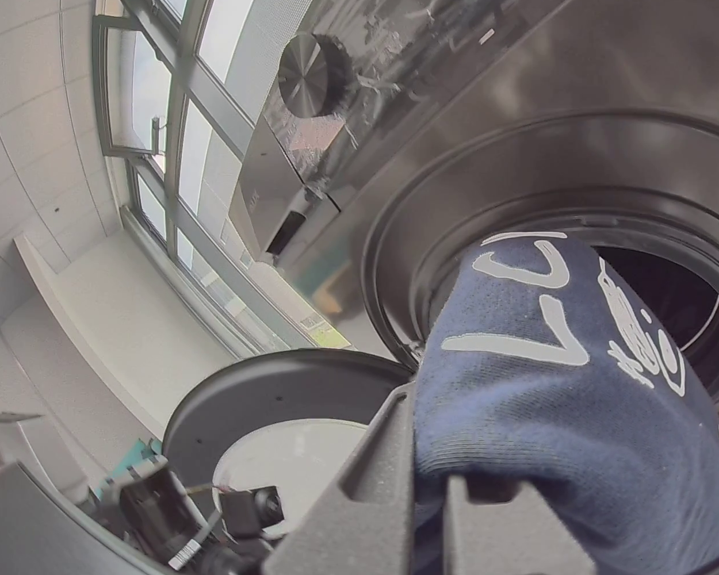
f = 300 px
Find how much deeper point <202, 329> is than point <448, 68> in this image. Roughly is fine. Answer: Around 3444 millimeters
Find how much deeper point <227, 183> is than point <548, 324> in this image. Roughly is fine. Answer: Around 1766 millimeters
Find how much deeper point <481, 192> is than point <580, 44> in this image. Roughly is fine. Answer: Around 94 millimeters
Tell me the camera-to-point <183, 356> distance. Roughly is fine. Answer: Around 3345 millimeters
